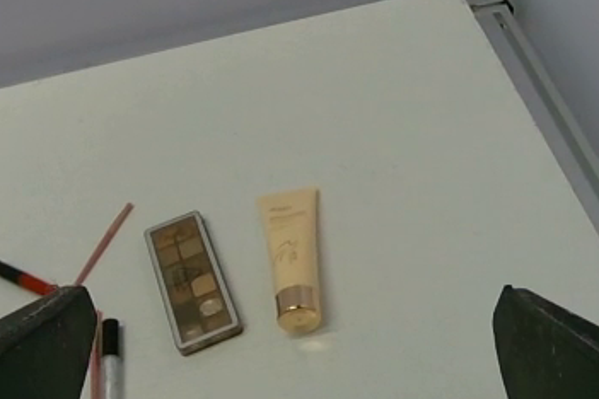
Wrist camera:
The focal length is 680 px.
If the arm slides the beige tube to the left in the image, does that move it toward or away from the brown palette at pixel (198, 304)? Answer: toward
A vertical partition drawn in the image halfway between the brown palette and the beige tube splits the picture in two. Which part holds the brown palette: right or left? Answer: left
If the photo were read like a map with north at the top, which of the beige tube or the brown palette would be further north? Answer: the beige tube
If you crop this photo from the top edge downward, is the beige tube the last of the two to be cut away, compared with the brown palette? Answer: no
